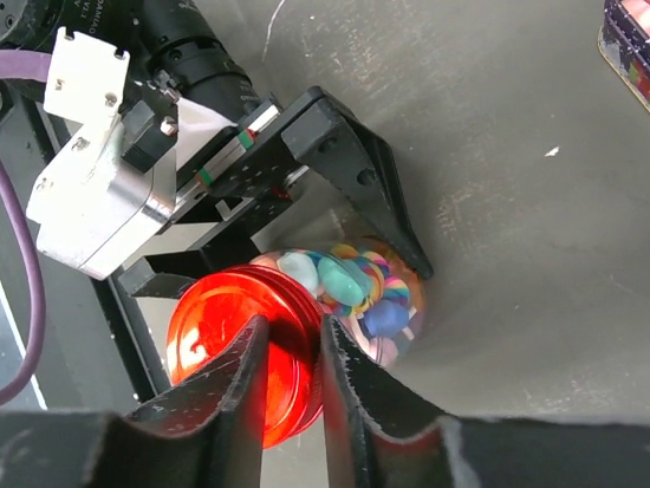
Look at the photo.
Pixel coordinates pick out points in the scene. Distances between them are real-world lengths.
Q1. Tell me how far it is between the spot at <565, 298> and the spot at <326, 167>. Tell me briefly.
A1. Approximately 13.8 centimeters.

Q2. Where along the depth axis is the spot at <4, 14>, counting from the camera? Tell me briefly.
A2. Roughly 15.4 centimeters from the viewpoint.

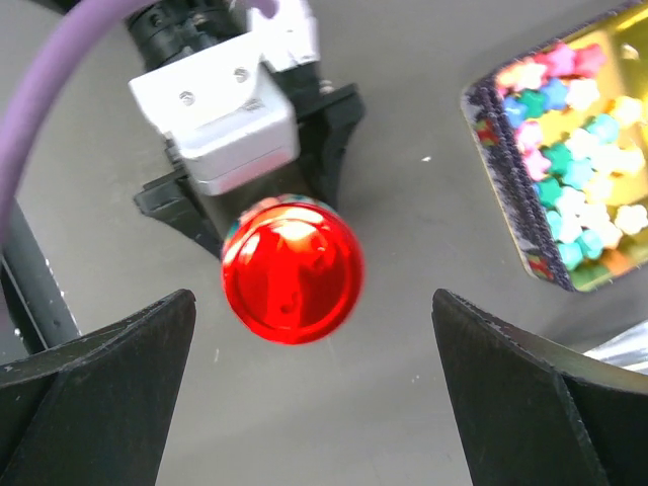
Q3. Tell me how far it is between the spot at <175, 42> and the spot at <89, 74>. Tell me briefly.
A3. Approximately 12.9 centimeters.

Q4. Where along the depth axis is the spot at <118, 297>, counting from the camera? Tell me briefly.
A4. Roughly 30.4 centimeters from the viewpoint.

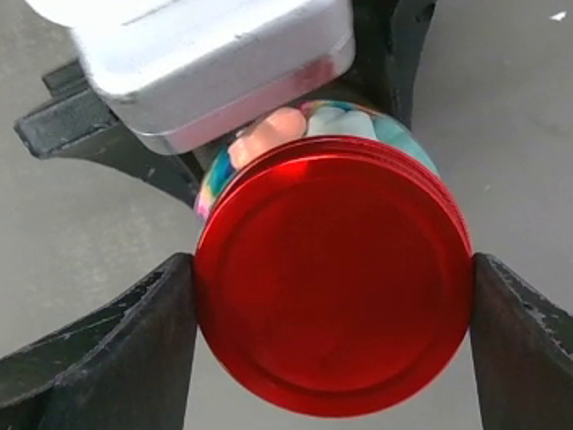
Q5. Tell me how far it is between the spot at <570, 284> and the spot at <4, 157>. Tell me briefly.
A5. Approximately 25.4 centimeters.

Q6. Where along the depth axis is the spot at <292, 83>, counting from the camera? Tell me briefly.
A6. Roughly 10.7 centimeters from the viewpoint.

